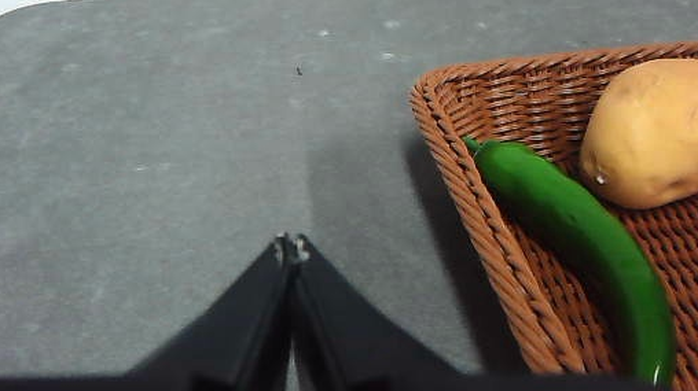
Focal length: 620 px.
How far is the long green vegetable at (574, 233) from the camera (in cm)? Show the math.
Real size: about 12.6 cm
Edges: (508, 141), (673, 369)
Size in pixels = sqrt((673 - 508)^2 + (369 - 141)^2) = 281 px
Depth = focal length * real size / size in pixels = 620 * 12.6 / 281 = 27.8 cm
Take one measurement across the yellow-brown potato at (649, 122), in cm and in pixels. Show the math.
Real size: about 7.4 cm
Edges: (649, 61), (649, 207)
Size in pixels = 207 - 61 = 146 px
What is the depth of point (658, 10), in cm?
55.3
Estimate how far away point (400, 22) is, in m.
0.593
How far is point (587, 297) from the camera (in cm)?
26.6
